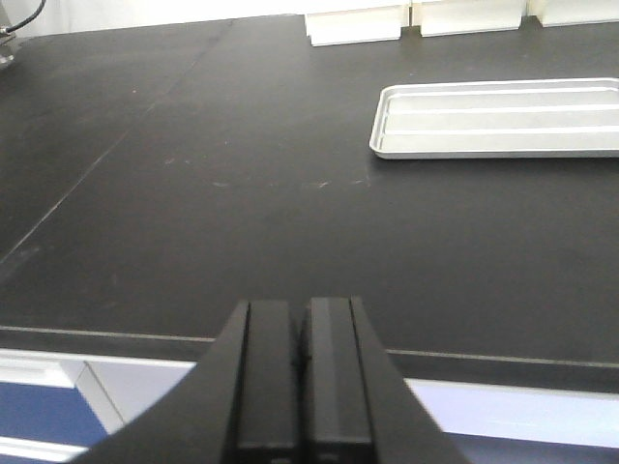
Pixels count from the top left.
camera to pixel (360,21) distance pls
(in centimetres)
67.1 centimetres

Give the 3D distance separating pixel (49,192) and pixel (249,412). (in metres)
0.454 metres

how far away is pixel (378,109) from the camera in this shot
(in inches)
19.1 inches

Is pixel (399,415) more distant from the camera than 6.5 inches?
No

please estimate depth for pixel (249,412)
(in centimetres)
8.2 centimetres

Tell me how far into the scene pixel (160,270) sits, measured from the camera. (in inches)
13.8 inches

